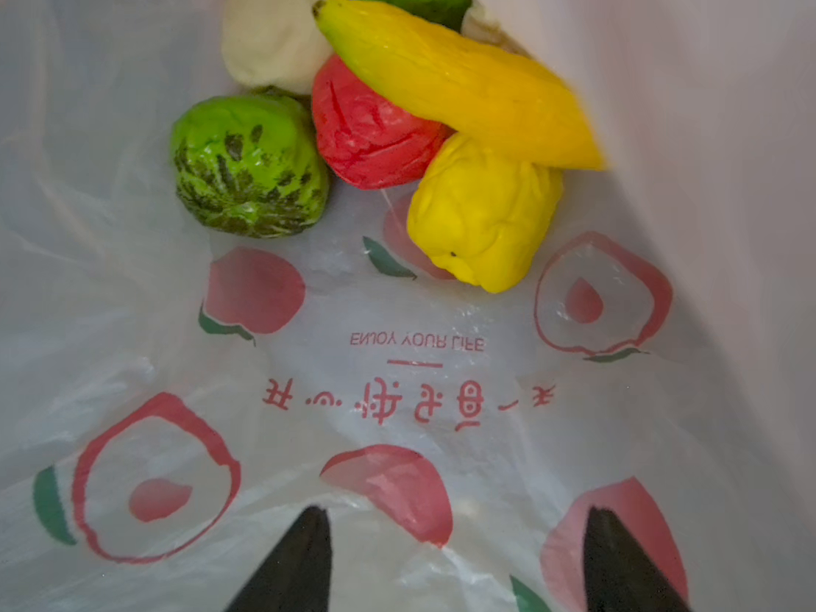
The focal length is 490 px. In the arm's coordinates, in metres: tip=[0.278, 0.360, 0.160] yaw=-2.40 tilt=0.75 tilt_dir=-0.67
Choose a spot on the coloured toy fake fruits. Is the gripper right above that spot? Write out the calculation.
Coloured toy fake fruits: at (455, 81)
Going straight down, the gripper lands at: (496, 456)
Error right in the picture ≈ -0.006 m
Error up in the picture ≈ 0.122 m
Picture right, in the arm's axes = (cos(yaw), sin(yaw)) = (cos(-2.40), sin(-2.40)) = (-0.737, -0.675)
Picture up, in the arm's axes = (-sin(yaw), cos(yaw)) = (0.675, -0.737)
Move = error right * picture right + error up * picture up = -0.006 * (-0.737, -0.675) + 0.122 * (0.675, -0.737) = (0.087, -0.086) m
Target = tip + move = (0.278, 0.360) + (0.087, -0.086) = (0.365, 0.274) m
Distance to move = sqrt(0.087^2 + (-0.086)^2) = 0.122 m
Lined up (within 0.02 m)? 0.122 >= 0.02, so no
